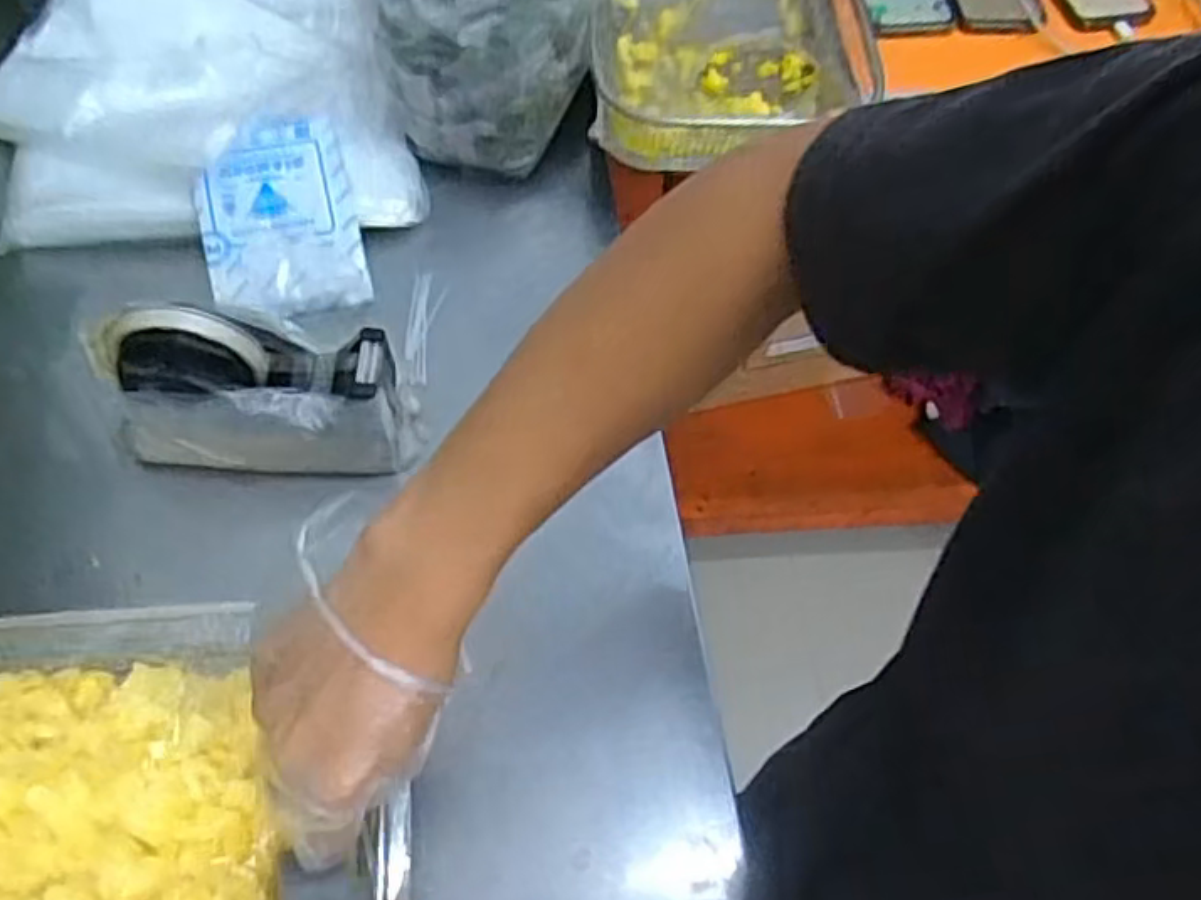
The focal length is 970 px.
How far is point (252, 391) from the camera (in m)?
0.554
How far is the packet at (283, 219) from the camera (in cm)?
68.8
